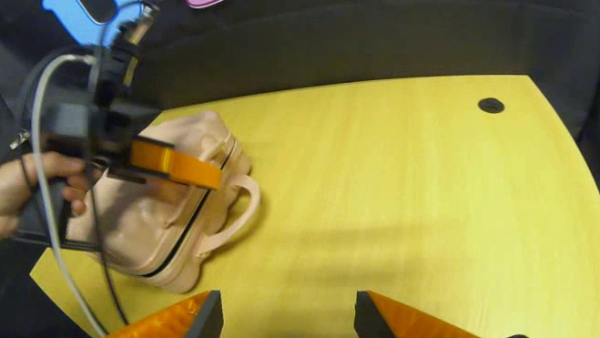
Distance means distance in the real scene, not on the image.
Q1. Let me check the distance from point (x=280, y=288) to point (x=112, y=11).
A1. 29.8 inches

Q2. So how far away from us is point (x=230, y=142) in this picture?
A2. 19.1 inches

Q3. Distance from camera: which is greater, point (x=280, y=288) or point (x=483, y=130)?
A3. Point (x=483, y=130)

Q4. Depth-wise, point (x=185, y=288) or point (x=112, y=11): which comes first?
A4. Point (x=185, y=288)

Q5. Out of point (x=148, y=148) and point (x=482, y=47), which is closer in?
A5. Point (x=148, y=148)

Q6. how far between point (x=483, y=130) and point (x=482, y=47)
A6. 8.9 inches

